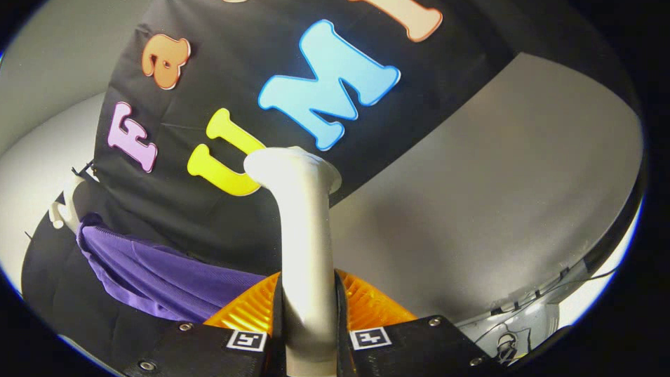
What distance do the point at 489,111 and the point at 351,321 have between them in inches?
13.96

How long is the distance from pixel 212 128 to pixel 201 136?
2.46 inches

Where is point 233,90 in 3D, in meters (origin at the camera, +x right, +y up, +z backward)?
(-0.305, 0.344, -0.592)

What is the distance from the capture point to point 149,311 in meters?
0.286

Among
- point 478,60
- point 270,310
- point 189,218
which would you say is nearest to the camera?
point 270,310

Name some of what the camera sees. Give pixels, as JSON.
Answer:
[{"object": "purple garment", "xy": [159, 274]}, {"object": "garment steamer", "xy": [303, 229]}]

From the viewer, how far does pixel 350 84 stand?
1.886 ft

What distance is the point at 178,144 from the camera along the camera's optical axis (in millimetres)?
707

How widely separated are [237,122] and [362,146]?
0.407 metres

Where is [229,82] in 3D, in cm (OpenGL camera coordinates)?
(-31.3, 37.0, -57.7)

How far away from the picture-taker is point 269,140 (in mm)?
697

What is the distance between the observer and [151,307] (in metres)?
0.292

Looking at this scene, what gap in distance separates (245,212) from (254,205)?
0.061 meters

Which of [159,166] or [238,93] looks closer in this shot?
[238,93]

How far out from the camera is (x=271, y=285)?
0.117 metres

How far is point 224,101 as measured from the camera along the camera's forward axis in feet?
2.017

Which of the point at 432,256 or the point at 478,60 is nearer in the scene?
the point at 432,256

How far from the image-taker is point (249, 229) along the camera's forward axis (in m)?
0.922
